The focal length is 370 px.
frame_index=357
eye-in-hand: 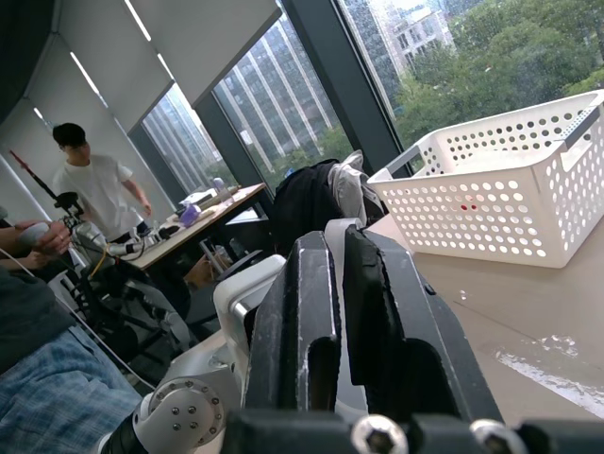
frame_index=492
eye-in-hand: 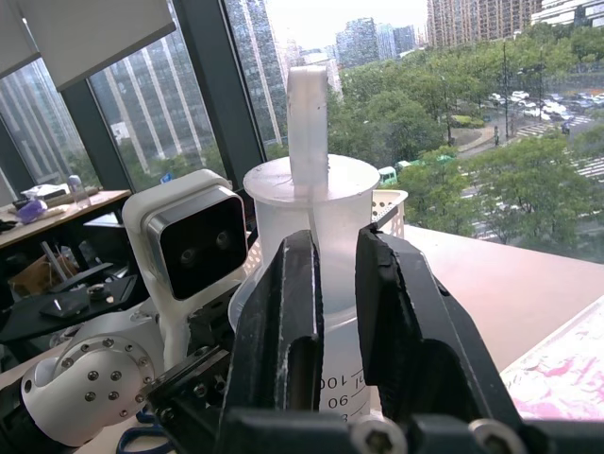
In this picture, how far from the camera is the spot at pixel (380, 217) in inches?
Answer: approx. 19.0in
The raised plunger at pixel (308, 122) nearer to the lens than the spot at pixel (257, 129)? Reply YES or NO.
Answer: YES
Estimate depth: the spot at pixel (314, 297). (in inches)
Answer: approx. 2.6in
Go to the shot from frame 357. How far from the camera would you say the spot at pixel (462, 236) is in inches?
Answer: approx. 17.8in
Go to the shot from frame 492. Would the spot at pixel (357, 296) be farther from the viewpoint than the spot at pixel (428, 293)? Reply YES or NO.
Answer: YES
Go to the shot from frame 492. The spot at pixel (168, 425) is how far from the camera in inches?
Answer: approx. 5.1in
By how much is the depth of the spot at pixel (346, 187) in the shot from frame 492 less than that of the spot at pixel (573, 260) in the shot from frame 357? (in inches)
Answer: 10.5in
